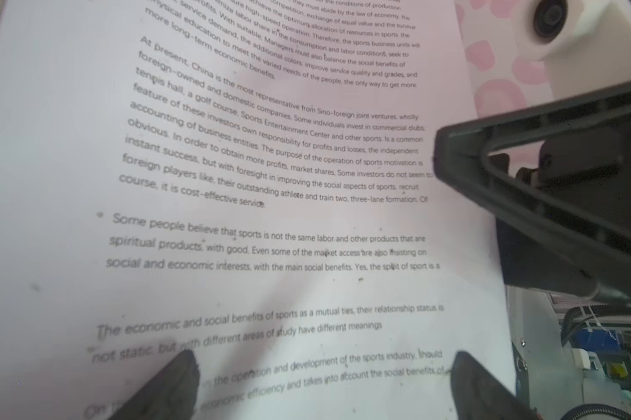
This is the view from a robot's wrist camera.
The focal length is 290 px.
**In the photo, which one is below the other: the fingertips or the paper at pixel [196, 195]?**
The fingertips.

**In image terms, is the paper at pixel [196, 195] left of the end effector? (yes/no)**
Yes.

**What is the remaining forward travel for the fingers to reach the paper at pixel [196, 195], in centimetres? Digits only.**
3.9

